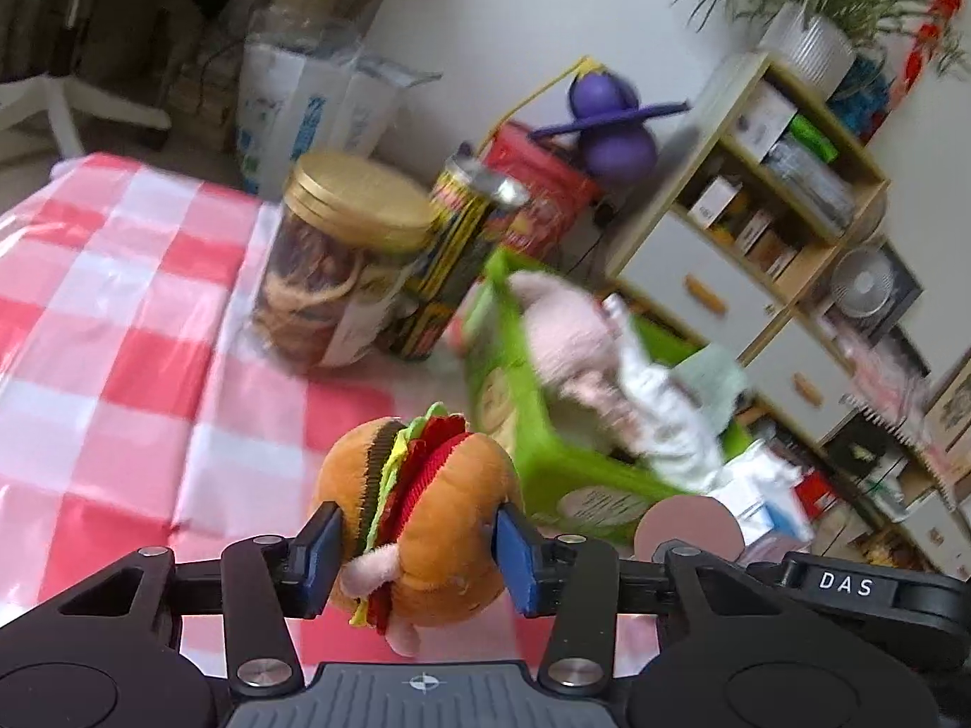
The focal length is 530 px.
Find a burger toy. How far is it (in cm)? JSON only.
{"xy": [418, 490], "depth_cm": 13.7}
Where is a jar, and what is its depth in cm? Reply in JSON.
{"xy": [355, 226], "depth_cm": 23.9}
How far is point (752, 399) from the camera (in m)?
1.156
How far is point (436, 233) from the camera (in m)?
0.293
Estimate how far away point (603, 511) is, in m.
0.287
